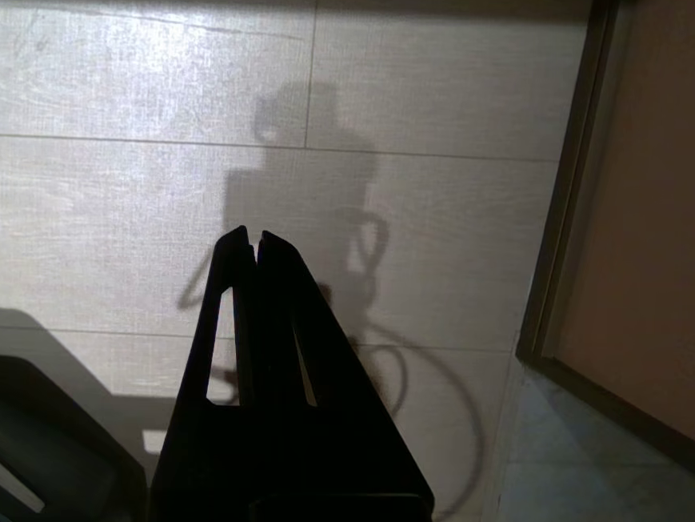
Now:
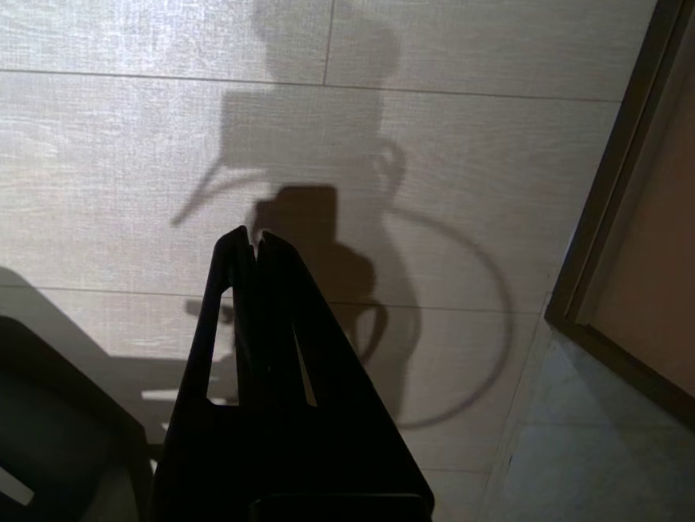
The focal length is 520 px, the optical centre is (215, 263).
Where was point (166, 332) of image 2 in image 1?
[167, 372]
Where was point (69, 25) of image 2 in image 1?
[89, 99]
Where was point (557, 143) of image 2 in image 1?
[509, 196]
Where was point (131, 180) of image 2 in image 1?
[137, 230]
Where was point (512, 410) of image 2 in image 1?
[495, 447]
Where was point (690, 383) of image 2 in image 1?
[640, 399]
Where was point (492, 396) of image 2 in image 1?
[475, 434]
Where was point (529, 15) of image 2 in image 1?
[473, 91]
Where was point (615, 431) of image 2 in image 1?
[597, 470]
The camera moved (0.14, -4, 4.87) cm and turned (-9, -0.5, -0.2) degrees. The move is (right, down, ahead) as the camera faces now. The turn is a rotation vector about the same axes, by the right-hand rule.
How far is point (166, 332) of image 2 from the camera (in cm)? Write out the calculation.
In image 1: (167, 372)
Lens distortion: small
With the camera's turn undone = (167, 372) rotated by (9, 0.5, 0.2) degrees = (172, 289)
Parallax in y = 289 − 332 = -43 px
Pixels from centre = 289 − 263 = 26 px
Depth = (focal length × move down − pixels from centre × move ahead) ÷ parallax = (520 × (-4) − 26 × 4.87) ÷ (-43) = (-2080 − 126.62) ÷ (-43) = -2206.62 ÷ (-43) = 51.3 cm
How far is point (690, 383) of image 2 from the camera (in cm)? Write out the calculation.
In image 1: (640, 399)
Lens distortion: small
With the camera's turn undone = (640, 399) rotated by (9, 0.5, 0.2) degrees = (635, 317)
Parallax in y = 317 − 383 = -66 px
Pixels from centre = 317 − 263 = 54 px
Depth = (focal length × move down − pixels from centre × move ahead) ÷ parallax = (520 × (-4) − 54 × 4.87) ÷ (-66) = (-2080 − 262.98) ÷ (-66) = -2342.98 ÷ (-66) = 35.5 cm
